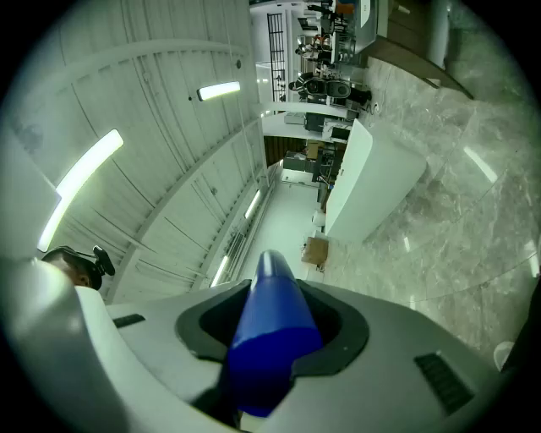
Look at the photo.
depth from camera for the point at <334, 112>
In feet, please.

around 8 ft

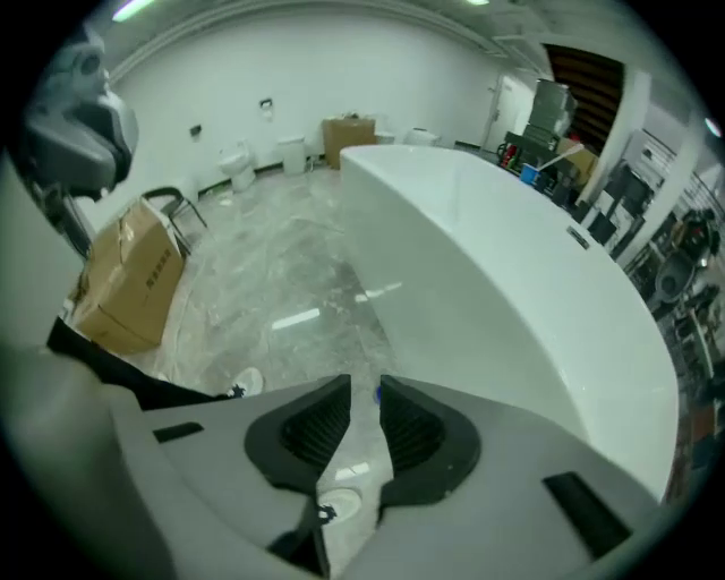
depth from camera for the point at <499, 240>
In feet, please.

around 2 ft

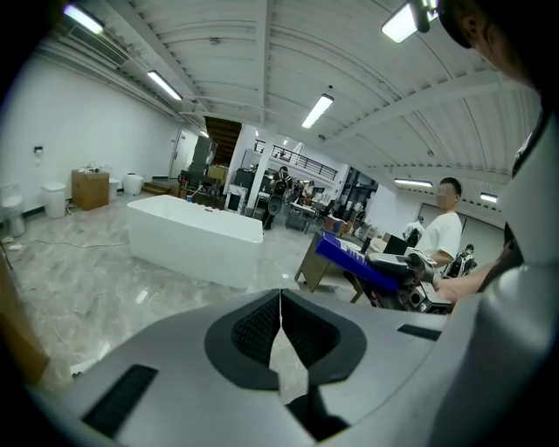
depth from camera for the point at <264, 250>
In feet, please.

around 7 ft

